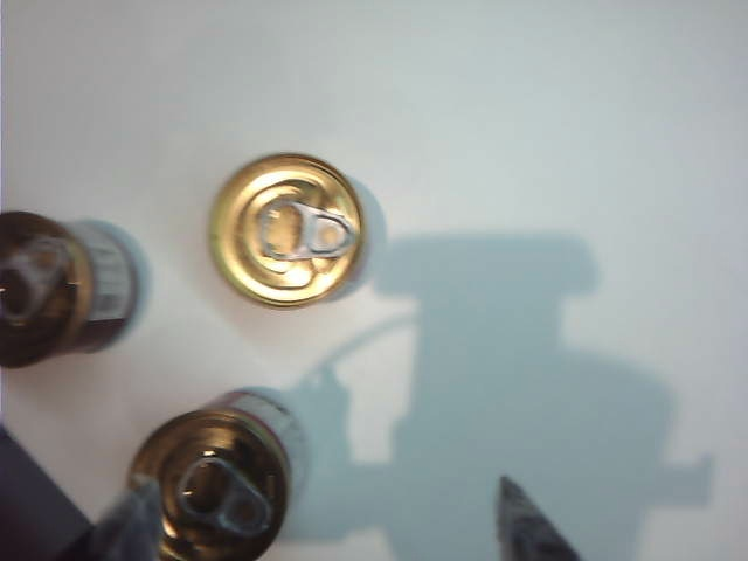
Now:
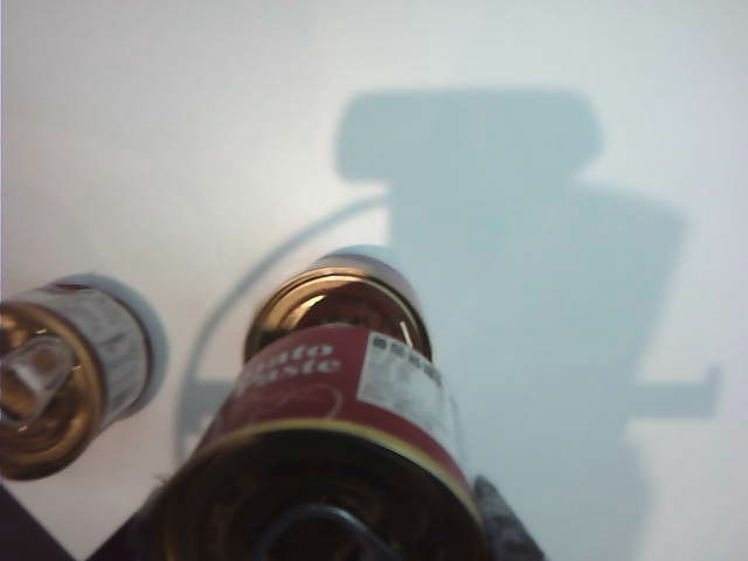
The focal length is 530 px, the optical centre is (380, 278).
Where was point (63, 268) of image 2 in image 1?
[75, 213]
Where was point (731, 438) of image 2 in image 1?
[661, 304]
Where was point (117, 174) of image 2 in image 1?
[121, 133]
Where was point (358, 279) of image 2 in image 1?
moved
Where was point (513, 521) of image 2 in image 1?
on the gripper
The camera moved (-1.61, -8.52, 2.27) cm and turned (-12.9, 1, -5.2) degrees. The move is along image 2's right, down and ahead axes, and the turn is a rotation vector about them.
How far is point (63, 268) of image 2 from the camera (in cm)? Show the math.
Same point in image 1: (75, 213)
Lens distortion: small
Without the rotation = (75, 213) rotated by (12.9, -1, 5.2) degrees = (56, 54)
Disparity in y = 54 - 268 = -214 px
Pixels from centre = 54 - 278 = -224 px
Depth = (focal length * move down - pixels from centre * move ahead) / disparity = (530 * (-8.52) - (-224) * 2.27) / (-214) = (-4515.6 - (-508.48)) / (-214) = -4007.12 / (-214) = 18.7 cm
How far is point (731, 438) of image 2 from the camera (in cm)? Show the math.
Same point in image 1: (661, 304)
Lens distortion: small
Without the rotation = (661, 304) rotated by (12.9, -1, 5.2) degrees = (654, 209)
Disparity in y = 209 - 438 = -229 px
Pixels from centre = 209 - 278 = -69 px
Depth = (focal length * move down - pixels from centre * move ahead) / disparity = (530 * (-8.52) - (-69) * 2.27) / (-229) = (-4515.6 - (-156.63)) / (-229) = -4358.97 / (-229) = 19.0 cm
